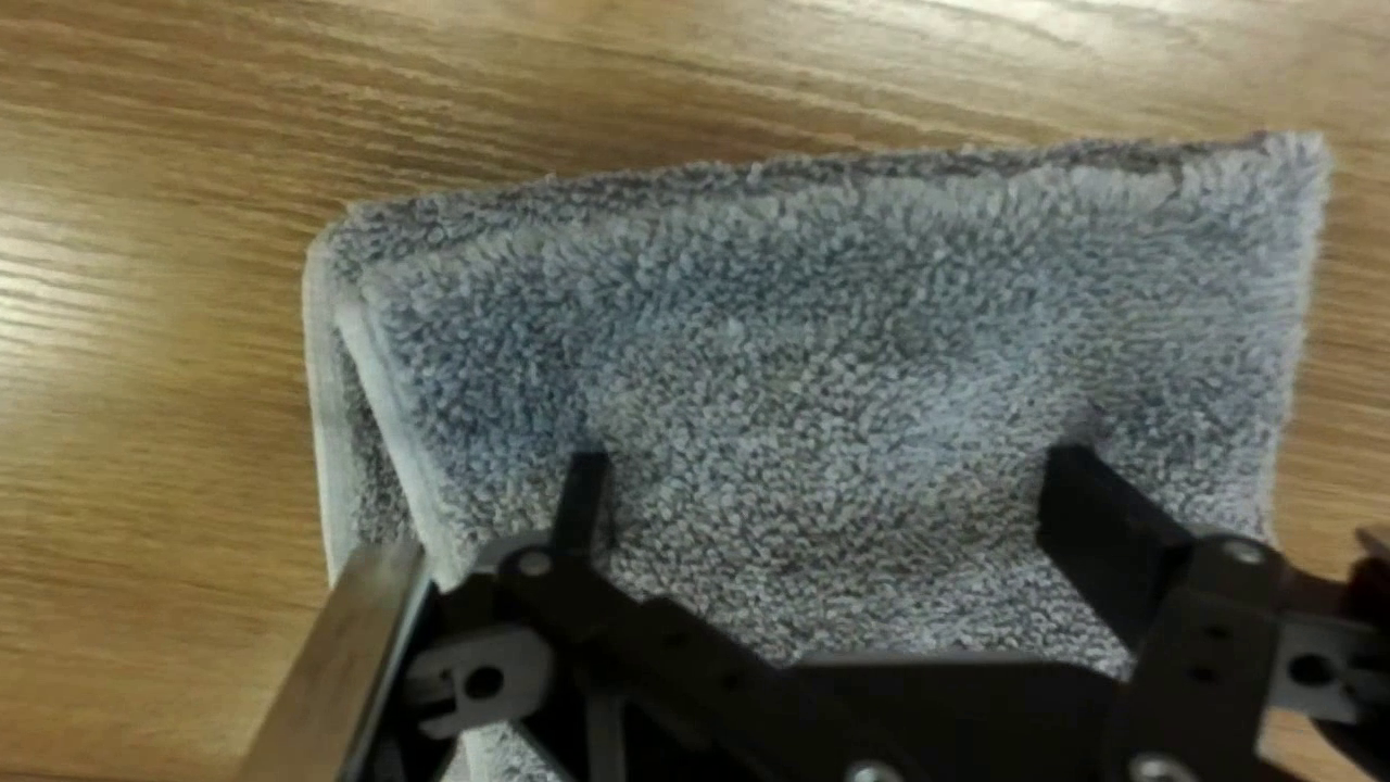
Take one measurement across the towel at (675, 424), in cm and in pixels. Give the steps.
Real size ~ 19.4 cm
Edge pixels: (314, 440), (1290, 399)
Size in pixels = sqrt((1290 - 314)**2 + (440 - 399)**2) = 977 px
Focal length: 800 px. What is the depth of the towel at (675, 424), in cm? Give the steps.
Distance from the camera = focal length * real size / size in pixels = 800 * 19.4 / 977 = 15.9 cm
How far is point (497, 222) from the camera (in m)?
0.15
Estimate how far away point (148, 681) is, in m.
0.20
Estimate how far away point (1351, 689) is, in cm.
11.2
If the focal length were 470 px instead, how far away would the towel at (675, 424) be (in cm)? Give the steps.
Distance from the camera = focal length * real size / size in pixels = 470 * 19.4 / 977 = 9.3 cm
